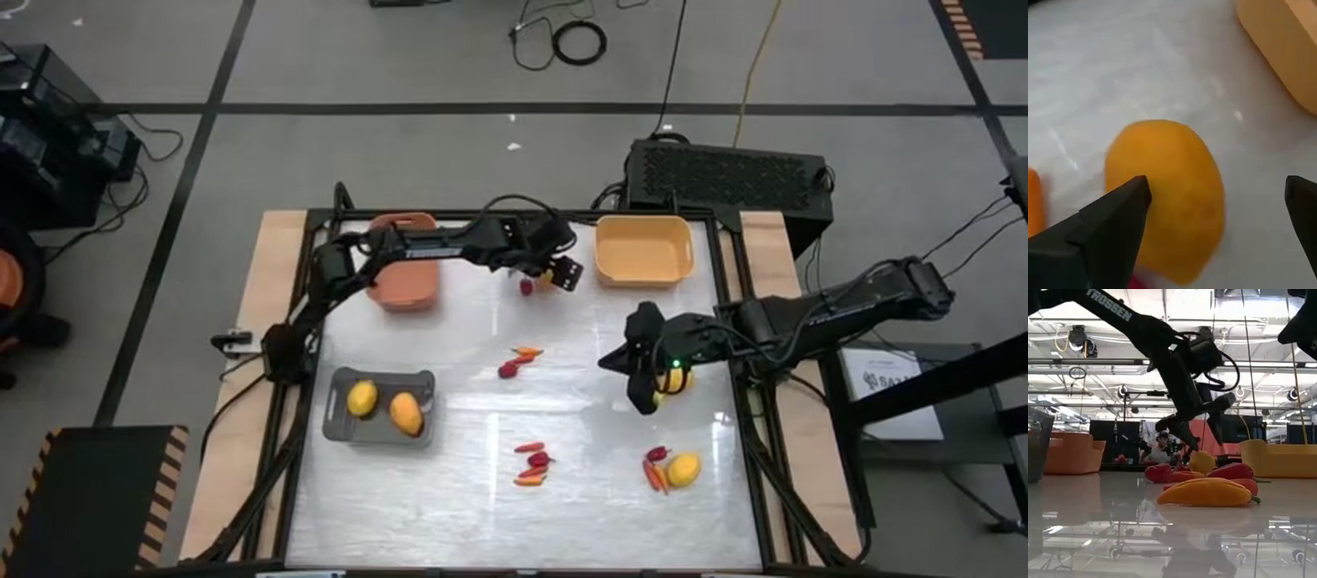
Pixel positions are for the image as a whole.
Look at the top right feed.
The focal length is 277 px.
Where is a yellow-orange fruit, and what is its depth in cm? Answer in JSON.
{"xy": [1165, 193], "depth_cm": 10.7}
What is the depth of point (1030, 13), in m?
0.15
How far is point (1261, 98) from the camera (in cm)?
17.3
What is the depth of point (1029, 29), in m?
0.15
